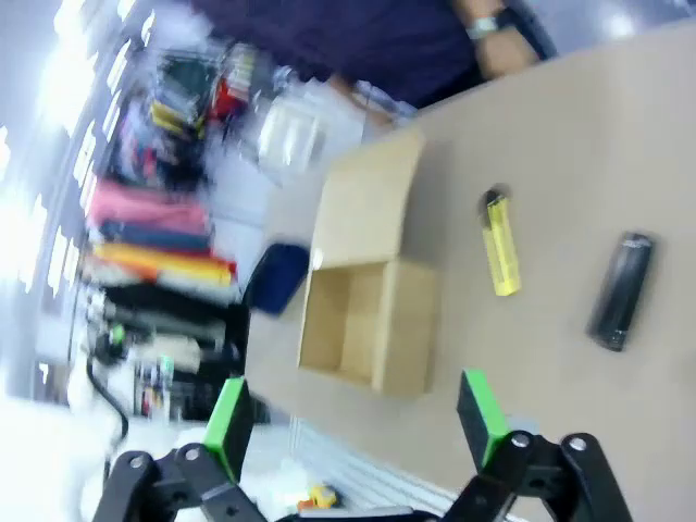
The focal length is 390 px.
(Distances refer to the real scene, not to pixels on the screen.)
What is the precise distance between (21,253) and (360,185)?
470.1cm

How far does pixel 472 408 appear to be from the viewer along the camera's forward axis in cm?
12.8

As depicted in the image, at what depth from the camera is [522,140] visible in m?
0.479

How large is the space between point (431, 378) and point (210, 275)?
5.692ft

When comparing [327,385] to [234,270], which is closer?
[327,385]

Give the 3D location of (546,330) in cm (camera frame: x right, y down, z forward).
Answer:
(22.6, 7.1, 41.0)

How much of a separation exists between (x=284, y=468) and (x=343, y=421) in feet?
1.627

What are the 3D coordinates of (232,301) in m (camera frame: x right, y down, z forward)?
(-0.664, 0.189, 2.166)

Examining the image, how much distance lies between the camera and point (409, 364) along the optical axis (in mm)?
532

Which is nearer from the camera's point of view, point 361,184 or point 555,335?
point 555,335

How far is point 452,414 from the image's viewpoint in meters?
0.496

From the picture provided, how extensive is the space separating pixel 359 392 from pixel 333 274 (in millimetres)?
223

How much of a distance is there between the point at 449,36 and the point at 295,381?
0.777 meters

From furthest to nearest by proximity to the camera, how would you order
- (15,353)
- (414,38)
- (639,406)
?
(15,353)
(414,38)
(639,406)

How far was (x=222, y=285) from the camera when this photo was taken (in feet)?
6.824

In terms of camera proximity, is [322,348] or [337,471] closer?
[322,348]

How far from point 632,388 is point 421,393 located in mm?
302

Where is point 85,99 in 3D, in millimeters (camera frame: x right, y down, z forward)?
(-3217, -2060, 3735)

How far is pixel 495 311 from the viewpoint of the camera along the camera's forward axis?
476 millimetres

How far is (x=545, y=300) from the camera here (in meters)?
0.419

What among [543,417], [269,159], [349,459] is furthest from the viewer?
[269,159]

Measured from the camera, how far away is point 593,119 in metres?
0.389

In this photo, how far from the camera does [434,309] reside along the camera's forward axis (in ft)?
1.848
